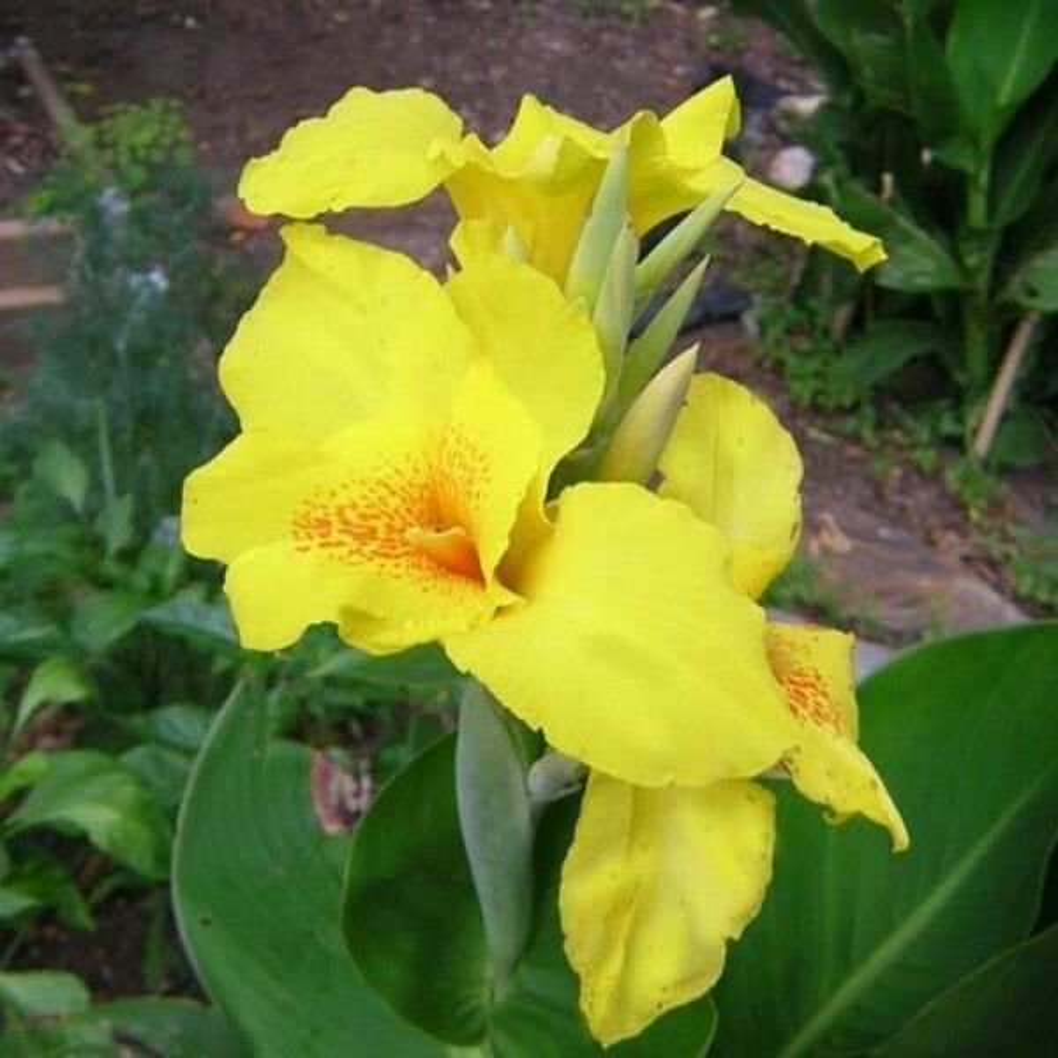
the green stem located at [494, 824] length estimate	3 inches.
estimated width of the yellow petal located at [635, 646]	2 inches.
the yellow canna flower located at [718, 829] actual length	6 inches.
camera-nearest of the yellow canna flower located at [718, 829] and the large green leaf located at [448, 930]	The yellow canna flower.
